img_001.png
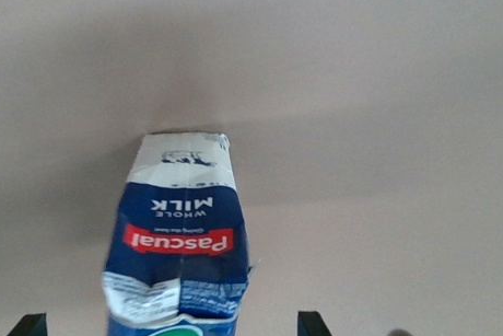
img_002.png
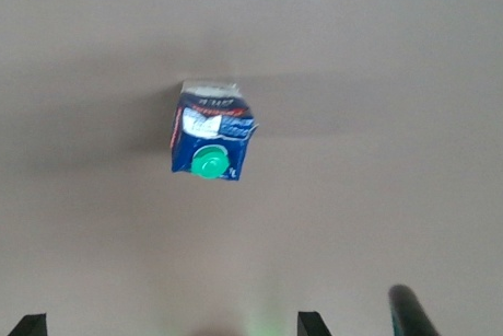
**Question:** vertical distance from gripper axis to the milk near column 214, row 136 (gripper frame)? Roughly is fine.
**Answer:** up: 6 centimetres

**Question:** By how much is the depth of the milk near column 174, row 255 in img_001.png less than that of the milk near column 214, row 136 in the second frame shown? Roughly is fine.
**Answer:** 18 centimetres

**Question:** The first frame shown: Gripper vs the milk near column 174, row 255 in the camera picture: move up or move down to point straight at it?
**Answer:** up

